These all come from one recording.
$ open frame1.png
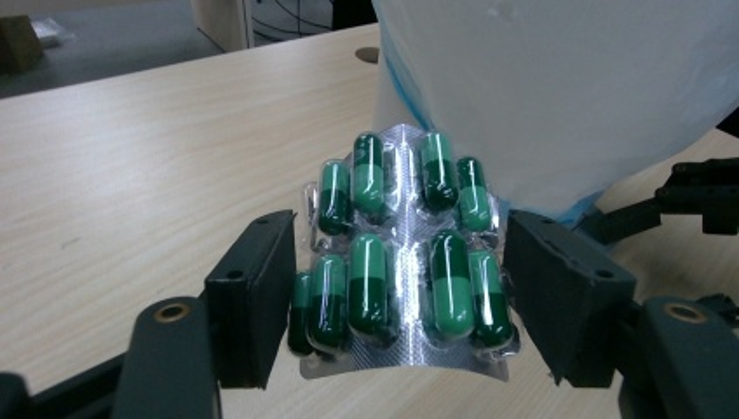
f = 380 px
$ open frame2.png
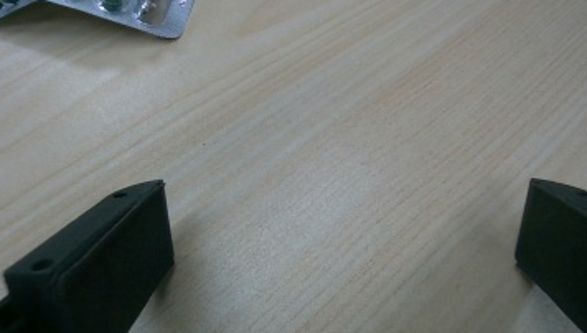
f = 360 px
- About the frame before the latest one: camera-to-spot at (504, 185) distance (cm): 22
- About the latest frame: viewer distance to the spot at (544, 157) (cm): 11
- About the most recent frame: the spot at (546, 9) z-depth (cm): 14
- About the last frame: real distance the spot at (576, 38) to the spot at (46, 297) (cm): 18
